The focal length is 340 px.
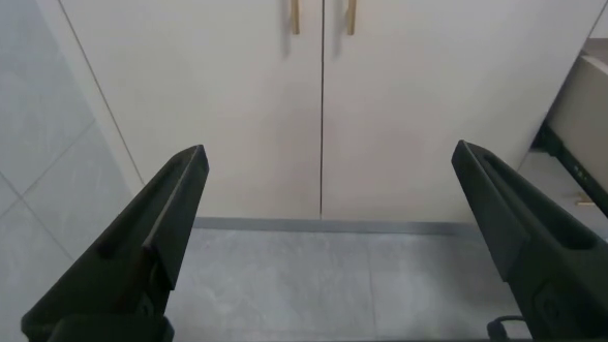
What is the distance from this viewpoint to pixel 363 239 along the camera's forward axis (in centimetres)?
92.0

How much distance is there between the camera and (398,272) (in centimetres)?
85.6

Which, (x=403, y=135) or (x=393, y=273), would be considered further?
(x=393, y=273)

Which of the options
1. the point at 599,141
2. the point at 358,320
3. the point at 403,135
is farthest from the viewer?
the point at 358,320

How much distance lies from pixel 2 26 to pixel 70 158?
22.2 cm

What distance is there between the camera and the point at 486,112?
59.3cm

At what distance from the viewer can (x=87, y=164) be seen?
63.1 cm

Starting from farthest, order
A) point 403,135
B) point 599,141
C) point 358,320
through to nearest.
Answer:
1. point 358,320
2. point 403,135
3. point 599,141

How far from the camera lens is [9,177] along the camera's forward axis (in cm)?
47.8

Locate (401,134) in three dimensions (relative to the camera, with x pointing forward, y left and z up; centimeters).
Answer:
(63.7, -18.6, 7.0)

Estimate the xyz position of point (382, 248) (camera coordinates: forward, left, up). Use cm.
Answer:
(90.1, -20.9, -20.8)

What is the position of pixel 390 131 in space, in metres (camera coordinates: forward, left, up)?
(0.633, -0.163, 0.075)

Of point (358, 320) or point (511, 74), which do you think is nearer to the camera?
point (511, 74)

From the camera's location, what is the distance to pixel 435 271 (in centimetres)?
85.3

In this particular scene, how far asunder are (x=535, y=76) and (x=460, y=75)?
123 mm

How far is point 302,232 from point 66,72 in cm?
64.3

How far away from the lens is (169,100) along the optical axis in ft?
2.000

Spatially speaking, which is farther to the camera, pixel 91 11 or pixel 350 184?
pixel 350 184

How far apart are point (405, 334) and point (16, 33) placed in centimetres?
89.8

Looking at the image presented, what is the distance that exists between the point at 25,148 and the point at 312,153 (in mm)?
471

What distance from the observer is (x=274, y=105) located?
1.986ft

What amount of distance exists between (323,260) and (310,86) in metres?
0.493

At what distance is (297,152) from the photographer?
681mm
